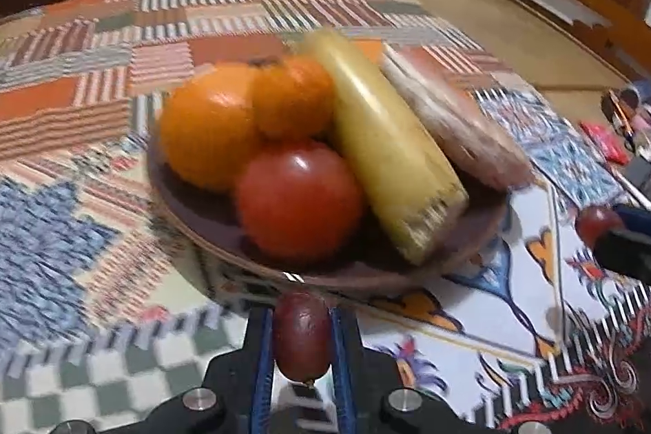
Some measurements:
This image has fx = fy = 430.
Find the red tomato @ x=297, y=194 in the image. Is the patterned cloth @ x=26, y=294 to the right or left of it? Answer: left
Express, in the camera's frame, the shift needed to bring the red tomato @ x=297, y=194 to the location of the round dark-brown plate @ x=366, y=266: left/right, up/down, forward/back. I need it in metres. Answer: right 0.028 metres, down 0.028 metres, forward 0.021 metres
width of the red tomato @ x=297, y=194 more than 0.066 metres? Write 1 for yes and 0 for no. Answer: 0
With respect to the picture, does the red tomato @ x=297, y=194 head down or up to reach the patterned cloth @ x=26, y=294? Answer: down
